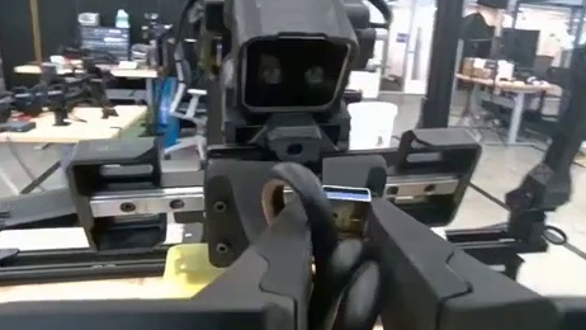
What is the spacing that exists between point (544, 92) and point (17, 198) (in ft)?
17.018

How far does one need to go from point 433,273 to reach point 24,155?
2.433 m

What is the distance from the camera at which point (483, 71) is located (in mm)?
4741

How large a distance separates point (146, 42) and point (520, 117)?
456.0 centimetres

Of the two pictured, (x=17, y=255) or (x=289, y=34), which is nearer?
(x=289, y=34)

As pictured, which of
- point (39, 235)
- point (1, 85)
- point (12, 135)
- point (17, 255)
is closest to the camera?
point (17, 255)

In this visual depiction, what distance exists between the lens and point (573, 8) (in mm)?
4516

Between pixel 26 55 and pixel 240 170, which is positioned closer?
pixel 240 170

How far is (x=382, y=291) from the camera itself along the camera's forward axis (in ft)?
0.278

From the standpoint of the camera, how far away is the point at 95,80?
91.76 inches

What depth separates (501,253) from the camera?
78.4 cm

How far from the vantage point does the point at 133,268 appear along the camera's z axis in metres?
0.677

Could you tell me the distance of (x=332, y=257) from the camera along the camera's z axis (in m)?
0.087

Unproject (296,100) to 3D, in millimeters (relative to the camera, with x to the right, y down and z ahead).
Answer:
(2, -29, 186)

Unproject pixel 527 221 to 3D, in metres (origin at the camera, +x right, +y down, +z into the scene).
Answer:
(0.455, 0.109, 0.784)

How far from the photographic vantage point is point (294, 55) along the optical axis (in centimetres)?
16.4

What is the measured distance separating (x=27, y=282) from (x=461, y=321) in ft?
2.463

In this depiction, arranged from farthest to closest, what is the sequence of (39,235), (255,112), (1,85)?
1. (1,85)
2. (39,235)
3. (255,112)

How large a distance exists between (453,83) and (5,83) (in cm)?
538.0

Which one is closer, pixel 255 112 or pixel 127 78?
pixel 255 112

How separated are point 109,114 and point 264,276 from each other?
2.444m

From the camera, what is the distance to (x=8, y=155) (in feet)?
6.689

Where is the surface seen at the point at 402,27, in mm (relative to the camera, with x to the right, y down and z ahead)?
(1254, -1571, 4582)
